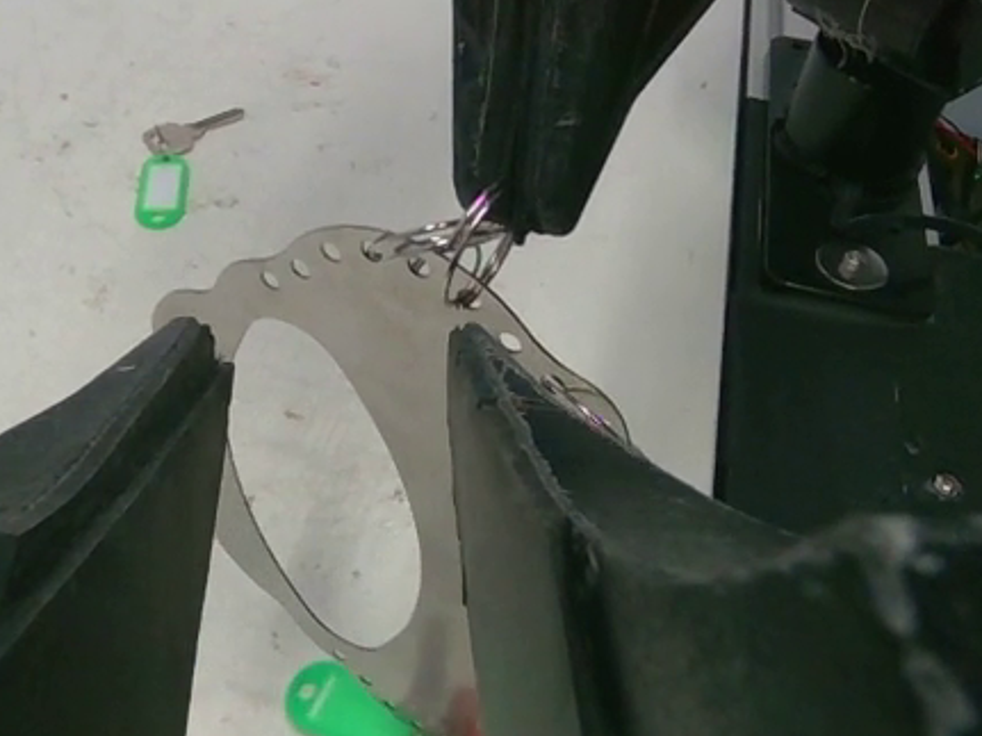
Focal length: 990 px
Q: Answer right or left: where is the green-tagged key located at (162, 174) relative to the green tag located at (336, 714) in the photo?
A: Left.
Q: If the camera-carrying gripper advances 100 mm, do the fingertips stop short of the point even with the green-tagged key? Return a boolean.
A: True
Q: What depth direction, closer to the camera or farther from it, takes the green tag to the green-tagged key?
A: Farther.
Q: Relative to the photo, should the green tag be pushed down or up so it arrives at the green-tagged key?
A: Up.
